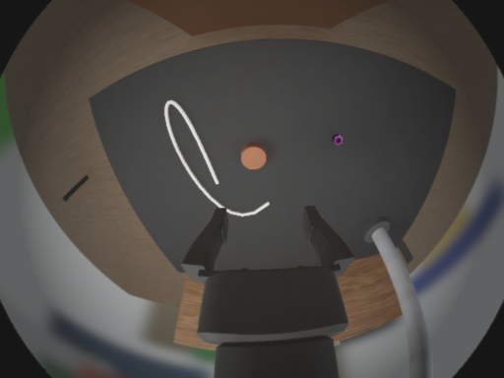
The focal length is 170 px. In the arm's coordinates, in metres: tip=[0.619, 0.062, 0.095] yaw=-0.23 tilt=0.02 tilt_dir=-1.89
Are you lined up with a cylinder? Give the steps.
Cylinder: at (253, 156)
Going straight down, the gripper lands at: (261, 161)
Gap right in the image ≈ -0.011 m
Gap up in the image ≈ 0.010 m
Image right, in the arm's axes = (cos(yaw), sin(yaw)) = (cos(-0.23), sin(-0.23)) = (0.974, -0.228)
Image up, in the arm's axes = (-sin(yaw), cos(yaw)) = (0.228, 0.974)
Move = gap right × image right + gap up × image up = -0.011 × (0.974, -0.228) + 0.010 × (0.228, 0.974) = (-0.008, 0.012) m
Target = tip + move = (0.619, 0.062) + (-0.008, 0.012) = (0.611, 0.074) m
Length of the move = √((-0.008)² + 0.012²) = 0.014 m
Lined up (within 0.02 m)? 0.014 < 0.02, so yes
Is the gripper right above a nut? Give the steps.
Nut: at (340, 139)
Going straight down, the gripper lands at: (261, 161)
Gap right in the image ≈ 0.136 m
Gap up in the image ≈ 0.033 m
Image right, in the arm's axes = (cos(yaw), sin(yaw)) = (cos(-0.23), sin(-0.23)) = (0.974, -0.228)
Image up, in the arm's axes = (-sin(yaw), cos(yaw)) = (0.228, 0.974)
Move = gap right × image right + gap up × image up = 0.136 × (0.974, -0.228) + 0.033 × (0.228, 0.974) = (0.140, 0.001) m
Target = tip + move = (0.619, 0.062) + (0.140, 0.001) = (0.759, 0.063) m
Length of the move = √(0.140² + 0.001²) = 0.140 m
Lined up (within 0.02 m)? 0.140 ≥ 0.02, so no
